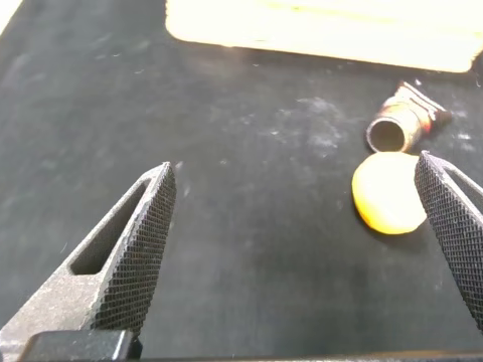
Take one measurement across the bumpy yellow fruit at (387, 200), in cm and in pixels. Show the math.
Physical span ≈ 7.2 cm
Endpoints: (382, 152), (392, 233)
Apparent span = √((392 − 382)² + (233 − 152)²) = 82 px
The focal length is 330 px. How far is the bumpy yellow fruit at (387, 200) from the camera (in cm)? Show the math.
Distance from the camera = focal length × physical span / apparent span = 330 × 7.2 / 82 = 29.0 cm
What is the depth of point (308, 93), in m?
0.38
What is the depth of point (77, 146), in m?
0.30
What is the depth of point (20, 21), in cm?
37.1
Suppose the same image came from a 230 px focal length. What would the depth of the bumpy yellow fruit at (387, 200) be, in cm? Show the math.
Distance from the camera = focal length × physical span / apparent span = 230 × 7.2 / 82 = 20.2 cm
